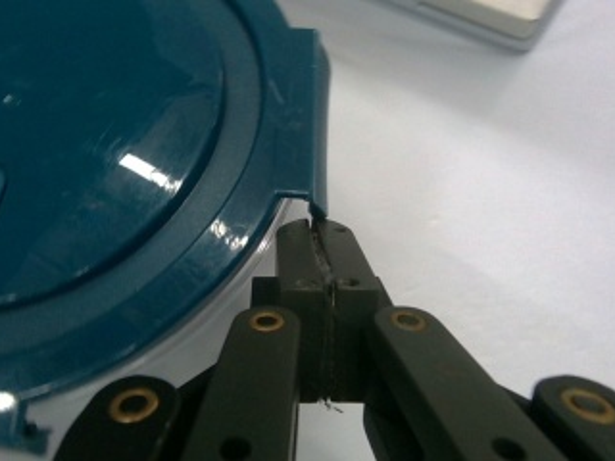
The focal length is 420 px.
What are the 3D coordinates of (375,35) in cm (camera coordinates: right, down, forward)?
(3.2, -9.3, 20.2)

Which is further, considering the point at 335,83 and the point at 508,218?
the point at 335,83

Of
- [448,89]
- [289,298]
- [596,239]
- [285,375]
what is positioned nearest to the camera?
[285,375]

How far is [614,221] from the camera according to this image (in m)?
0.163

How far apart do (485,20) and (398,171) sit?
0.085 m

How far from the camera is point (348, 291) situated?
0.081 m

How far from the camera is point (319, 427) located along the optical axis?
0.136m

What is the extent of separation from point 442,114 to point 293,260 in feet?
0.407

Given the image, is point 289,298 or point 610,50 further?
point 610,50

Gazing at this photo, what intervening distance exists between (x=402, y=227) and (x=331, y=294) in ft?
0.289

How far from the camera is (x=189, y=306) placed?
0.303ft

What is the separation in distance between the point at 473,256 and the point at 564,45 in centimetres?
11.4

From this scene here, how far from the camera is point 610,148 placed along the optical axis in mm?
176

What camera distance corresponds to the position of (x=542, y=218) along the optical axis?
0.538 feet

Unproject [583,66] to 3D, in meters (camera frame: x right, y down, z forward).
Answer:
(0.120, -0.072, 0.192)

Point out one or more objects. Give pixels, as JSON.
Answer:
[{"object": "container", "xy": [60, 193]}]

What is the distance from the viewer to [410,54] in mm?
197

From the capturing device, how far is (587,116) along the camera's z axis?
0.182m
